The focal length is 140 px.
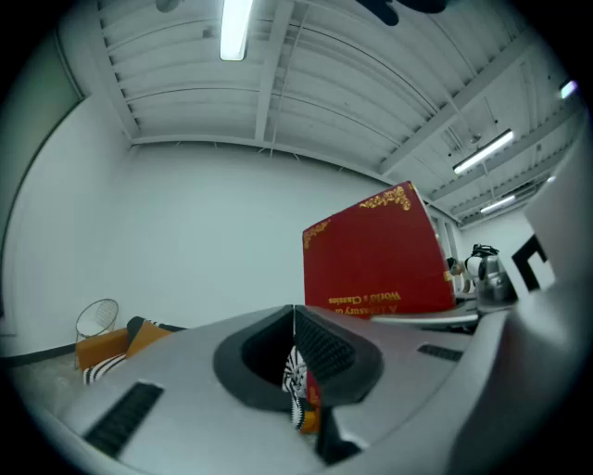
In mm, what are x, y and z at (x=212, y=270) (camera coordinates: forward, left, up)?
(1114, 745, -289)

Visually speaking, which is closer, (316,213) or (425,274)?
(425,274)

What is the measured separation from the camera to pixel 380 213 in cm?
15.7

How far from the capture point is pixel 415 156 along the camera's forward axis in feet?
5.401

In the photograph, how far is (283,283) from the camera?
1257mm

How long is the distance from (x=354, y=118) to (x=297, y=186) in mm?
1092

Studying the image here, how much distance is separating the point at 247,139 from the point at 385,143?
1.861 meters

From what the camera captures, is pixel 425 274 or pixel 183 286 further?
pixel 183 286

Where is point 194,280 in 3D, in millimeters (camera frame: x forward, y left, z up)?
(1038, 900, -376)

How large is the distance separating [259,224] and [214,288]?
2.395ft

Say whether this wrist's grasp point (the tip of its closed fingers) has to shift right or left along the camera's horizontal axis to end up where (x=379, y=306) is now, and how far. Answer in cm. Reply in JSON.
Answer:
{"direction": "right", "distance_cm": 8.7}

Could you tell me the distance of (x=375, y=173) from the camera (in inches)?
76.00

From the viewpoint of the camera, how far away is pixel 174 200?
117.1 centimetres

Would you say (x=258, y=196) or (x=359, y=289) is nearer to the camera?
(x=359, y=289)

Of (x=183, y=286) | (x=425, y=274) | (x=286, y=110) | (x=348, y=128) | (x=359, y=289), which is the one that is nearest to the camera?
(x=425, y=274)

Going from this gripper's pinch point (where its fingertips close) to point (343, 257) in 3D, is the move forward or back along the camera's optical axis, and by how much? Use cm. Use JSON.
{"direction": "forward", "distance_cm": 7.4}

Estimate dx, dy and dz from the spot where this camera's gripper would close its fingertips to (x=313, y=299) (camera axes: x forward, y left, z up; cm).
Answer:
(8.9, -1.7, -3.9)

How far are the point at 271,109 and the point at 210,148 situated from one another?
0.918 metres

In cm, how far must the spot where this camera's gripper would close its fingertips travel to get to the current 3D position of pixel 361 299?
8.8

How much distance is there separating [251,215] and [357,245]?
1332 millimetres

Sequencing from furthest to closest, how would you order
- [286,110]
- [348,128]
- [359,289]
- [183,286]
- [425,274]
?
[348,128], [286,110], [183,286], [359,289], [425,274]

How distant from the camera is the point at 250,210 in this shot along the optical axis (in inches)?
54.52

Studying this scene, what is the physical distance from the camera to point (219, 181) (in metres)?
1.377

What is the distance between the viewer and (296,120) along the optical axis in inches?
53.63

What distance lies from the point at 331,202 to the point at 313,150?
733mm

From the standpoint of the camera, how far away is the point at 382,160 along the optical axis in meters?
1.872

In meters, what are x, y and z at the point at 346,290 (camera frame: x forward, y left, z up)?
(0.171, -0.066, -0.069)
